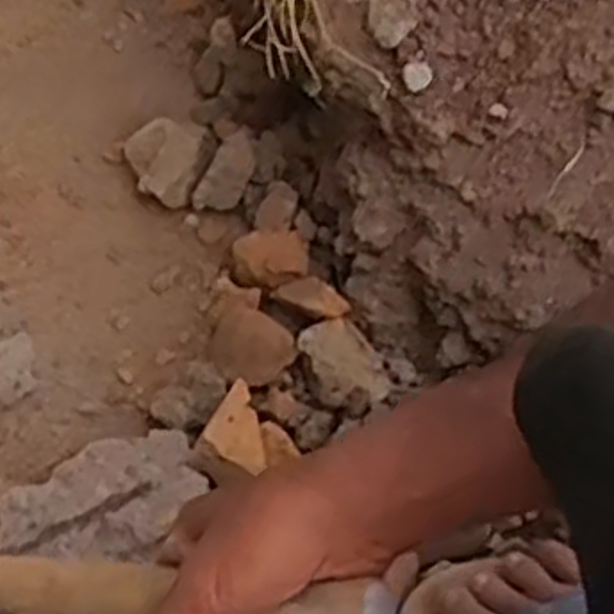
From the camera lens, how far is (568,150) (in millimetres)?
649

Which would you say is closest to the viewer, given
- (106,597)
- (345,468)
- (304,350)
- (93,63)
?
(345,468)

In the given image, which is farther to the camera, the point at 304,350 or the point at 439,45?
the point at 304,350

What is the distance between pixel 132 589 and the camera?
52.2 centimetres

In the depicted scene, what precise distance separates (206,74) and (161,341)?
230mm

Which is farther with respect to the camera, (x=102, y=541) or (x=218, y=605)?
(x=102, y=541)

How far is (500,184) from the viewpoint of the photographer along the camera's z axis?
677mm

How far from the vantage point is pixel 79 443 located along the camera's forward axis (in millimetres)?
776

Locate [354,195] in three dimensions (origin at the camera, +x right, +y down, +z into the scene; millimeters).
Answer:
(32, -76, 750)

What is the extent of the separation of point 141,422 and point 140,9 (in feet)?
1.16

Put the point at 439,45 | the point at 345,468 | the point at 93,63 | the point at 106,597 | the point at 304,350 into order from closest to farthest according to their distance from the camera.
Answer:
1. the point at 345,468
2. the point at 106,597
3. the point at 439,45
4. the point at 304,350
5. the point at 93,63

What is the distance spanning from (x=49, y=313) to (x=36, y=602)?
28.9 centimetres

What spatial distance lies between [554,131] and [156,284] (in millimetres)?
321

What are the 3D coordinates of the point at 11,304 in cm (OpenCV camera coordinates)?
(-21.7, -0.2, 80.6)

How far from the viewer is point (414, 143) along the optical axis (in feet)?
2.24

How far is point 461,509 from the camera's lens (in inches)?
18.50

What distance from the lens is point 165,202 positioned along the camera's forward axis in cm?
81.4

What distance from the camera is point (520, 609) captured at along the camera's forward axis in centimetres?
64.5

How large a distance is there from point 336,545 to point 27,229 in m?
0.45

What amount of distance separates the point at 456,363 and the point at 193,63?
0.35 meters

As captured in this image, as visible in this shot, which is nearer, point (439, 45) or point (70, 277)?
point (439, 45)

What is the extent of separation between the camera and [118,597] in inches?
20.61

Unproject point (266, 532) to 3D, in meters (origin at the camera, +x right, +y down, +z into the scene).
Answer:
(-0.017, 0.097, 0.474)
